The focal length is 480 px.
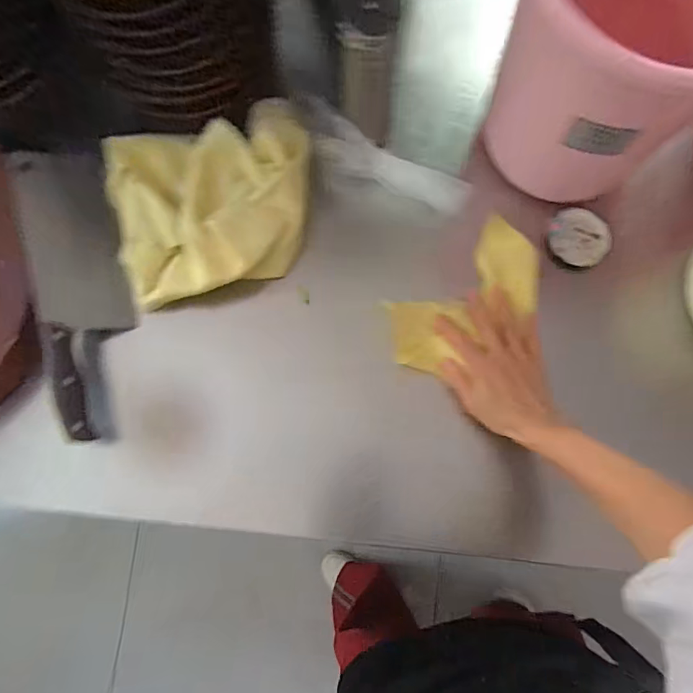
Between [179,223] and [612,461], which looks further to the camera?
[179,223]

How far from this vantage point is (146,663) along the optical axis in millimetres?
1311

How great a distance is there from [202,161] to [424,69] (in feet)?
1.251

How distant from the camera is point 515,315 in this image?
21.13 inches

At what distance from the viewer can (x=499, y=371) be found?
49.8 cm

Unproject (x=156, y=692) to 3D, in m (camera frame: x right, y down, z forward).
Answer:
(-0.563, 1.031, 1.313)

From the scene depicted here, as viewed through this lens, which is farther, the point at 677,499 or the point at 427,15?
the point at 427,15

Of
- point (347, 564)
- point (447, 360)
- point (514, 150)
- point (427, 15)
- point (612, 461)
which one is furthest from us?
point (347, 564)

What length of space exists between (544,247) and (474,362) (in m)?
0.188

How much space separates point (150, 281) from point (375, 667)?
0.612m

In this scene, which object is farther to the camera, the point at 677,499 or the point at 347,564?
the point at 347,564

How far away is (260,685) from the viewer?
1457 millimetres

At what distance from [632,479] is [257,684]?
1.594m

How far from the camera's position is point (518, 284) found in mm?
545

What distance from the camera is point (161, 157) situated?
1.838ft

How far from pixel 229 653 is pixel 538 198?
1580 millimetres

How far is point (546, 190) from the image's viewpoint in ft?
1.903

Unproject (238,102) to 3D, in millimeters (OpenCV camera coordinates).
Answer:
(-112, -252, 570)

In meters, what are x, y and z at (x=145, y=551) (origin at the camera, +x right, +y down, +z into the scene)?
(-0.572, 0.598, 1.334)

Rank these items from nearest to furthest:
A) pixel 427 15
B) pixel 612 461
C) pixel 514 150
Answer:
pixel 612 461
pixel 514 150
pixel 427 15

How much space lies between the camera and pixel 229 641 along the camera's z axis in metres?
1.461

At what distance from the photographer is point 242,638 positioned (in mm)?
1481
